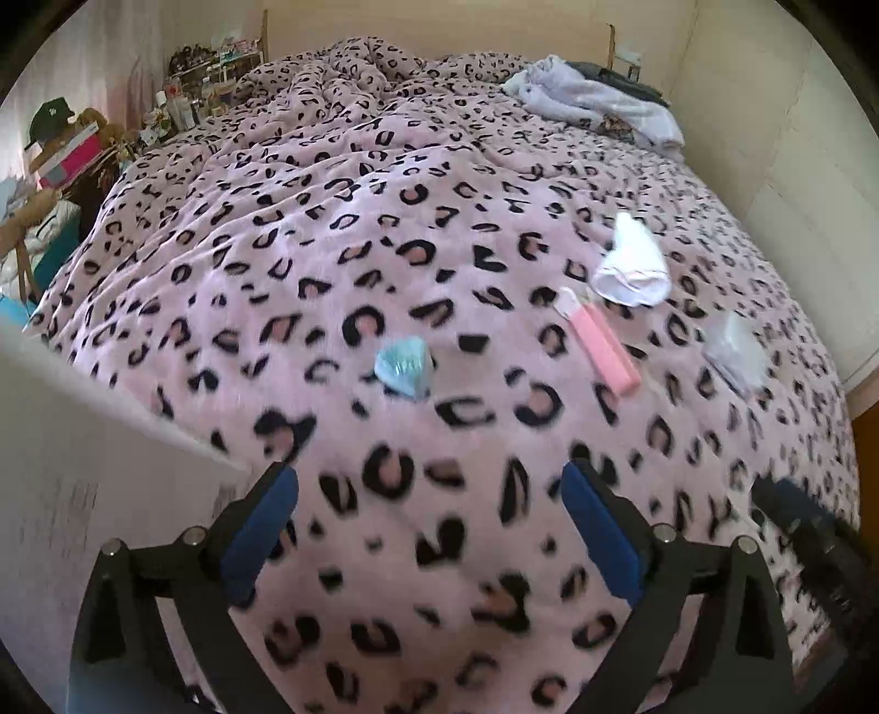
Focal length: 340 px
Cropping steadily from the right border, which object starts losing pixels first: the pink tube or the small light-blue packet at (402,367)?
the pink tube
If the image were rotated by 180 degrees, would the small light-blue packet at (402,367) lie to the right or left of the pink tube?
right
